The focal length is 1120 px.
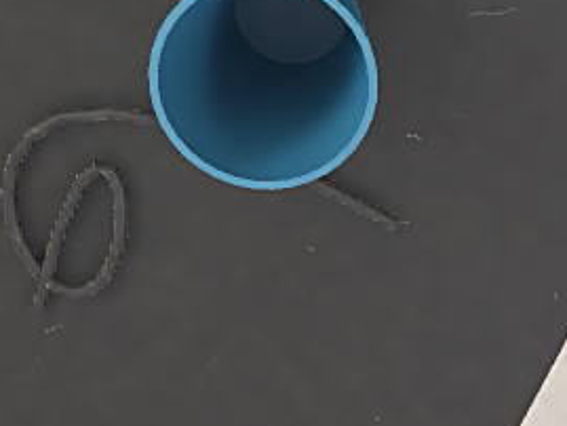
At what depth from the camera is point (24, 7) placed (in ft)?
1.646

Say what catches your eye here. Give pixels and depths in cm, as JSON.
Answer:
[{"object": "cup", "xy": [266, 70], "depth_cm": 48.5}]

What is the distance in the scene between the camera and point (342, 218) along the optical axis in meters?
0.529

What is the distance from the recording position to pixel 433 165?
51.4cm

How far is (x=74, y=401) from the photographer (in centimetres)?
58.6
